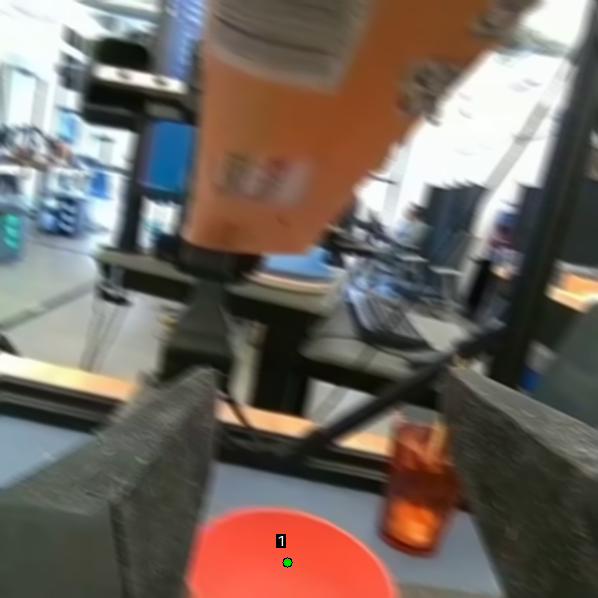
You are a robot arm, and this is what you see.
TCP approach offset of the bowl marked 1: 24.6 centimetres
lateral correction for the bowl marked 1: left 0.7 centimetres
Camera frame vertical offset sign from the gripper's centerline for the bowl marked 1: down
